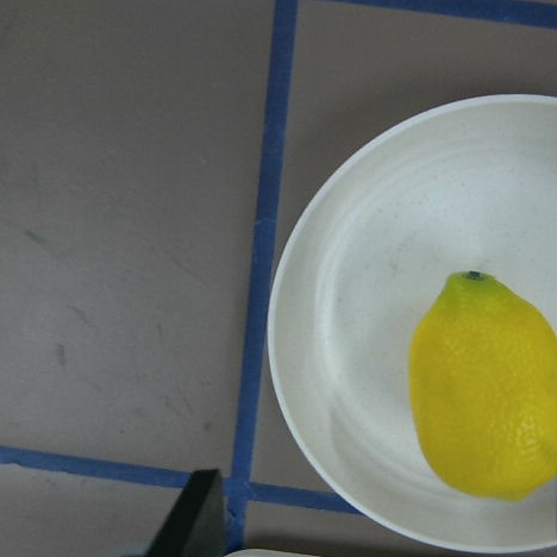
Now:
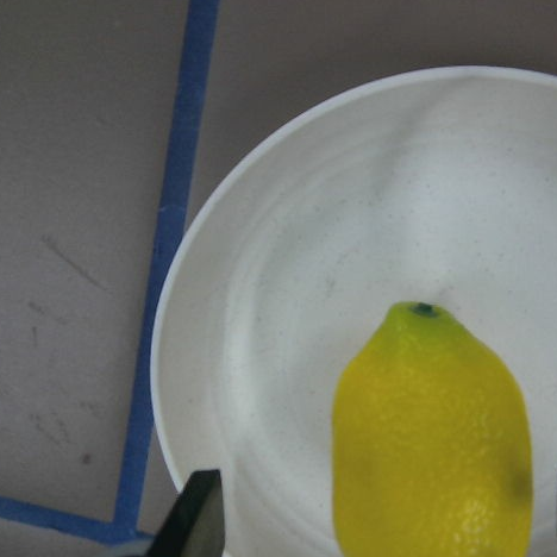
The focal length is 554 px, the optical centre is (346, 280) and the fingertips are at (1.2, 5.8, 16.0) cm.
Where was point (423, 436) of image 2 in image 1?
[487, 362]
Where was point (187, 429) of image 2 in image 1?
[295, 389]
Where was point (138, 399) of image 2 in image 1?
[246, 373]
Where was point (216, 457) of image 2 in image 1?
[316, 412]
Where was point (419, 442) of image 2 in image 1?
[485, 366]
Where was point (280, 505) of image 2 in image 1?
[367, 446]
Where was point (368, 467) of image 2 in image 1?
[449, 389]
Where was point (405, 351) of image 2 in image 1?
[465, 305]
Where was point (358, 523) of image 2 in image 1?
[444, 433]
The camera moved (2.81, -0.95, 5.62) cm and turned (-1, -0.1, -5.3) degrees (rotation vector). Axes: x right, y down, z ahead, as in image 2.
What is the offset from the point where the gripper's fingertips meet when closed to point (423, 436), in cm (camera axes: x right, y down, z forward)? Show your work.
Same point in image 1: (487, 362)
Lens distortion: small
With the camera's turn undone = (487, 362) rotated by (1, 0.1, 5.3) degrees = (480, 365)
Disparity in y = 365 - 436 = -71 px
Pixels from centre = 365 - 280 = 85 px
Depth = (focal length * move down - pixels from centre * move ahead) / disparity = (554 * (-0.95) - 85 * 5.62) / (-71) = (-526.3 - 477.7) / (-71) = -1004 / (-71) = 14.1 cm
Right of the camera = (x - centre x) * depth / focal length = (423 - 346) * 14.1 / 554 = 2.0 cm
Down from the camera = (y - centre y) * depth / focal length = (436 - 280) * 14.1 / 554 = 4.0 cm
From the fingertips = (right, down, depth) - fingertips = (2.0, 4.0, 14.1) - (1.2, 5.8, 16.0) = (0.8, -1.8, -1.9) cm
Would the fingertips close on that exact spot? no
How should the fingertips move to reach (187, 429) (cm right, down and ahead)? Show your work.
Same point in image 1: (295, 389)
Lens distortion: small
With the camera's turn undone = (295, 389) rotated by (1, 0.1, 5.3) degrees = (287, 374)
Disparity in x = 287 - 187 = 100 px
Pixels from centre = 287 - 346 = -59 px
Depth = (focal length * move right - pixels from centre * move ahead) / disparity = (554 * 2.81 - (-59) * 5.62) / 100 = (1556.74 - (-331.58)) / 100 = 1888.32 / 100 = 18.9 cm
Right of the camera = (x - centre x) * depth / focal length = (187 - 346) * 18.9 / 554 = -5.4 cm
Down from the camera = (y - centre y) * depth / focal length = (429 - 280) * 18.9 / 554 = 5.1 cm
From the fingertips = (right, down, depth) - fingertips = (-5.4, 5.1, 18.9) - (1.2, 5.8, 16.0) = (-6.6, -0.7, 2.9) cm
Would the fingertips close on that exact spot? no
